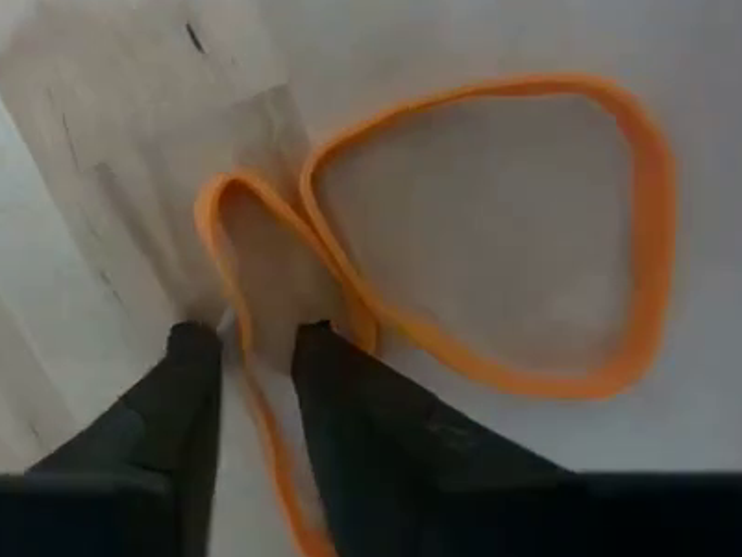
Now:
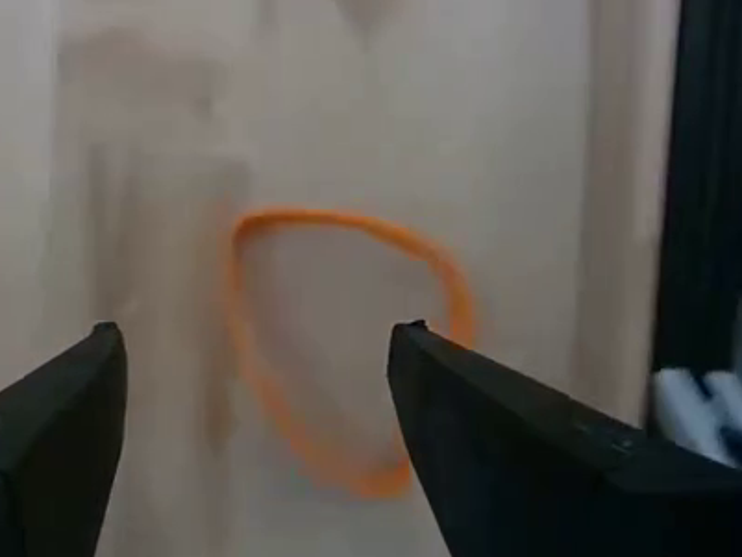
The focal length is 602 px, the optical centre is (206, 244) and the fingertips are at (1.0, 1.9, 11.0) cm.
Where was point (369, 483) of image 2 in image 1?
[586, 383]
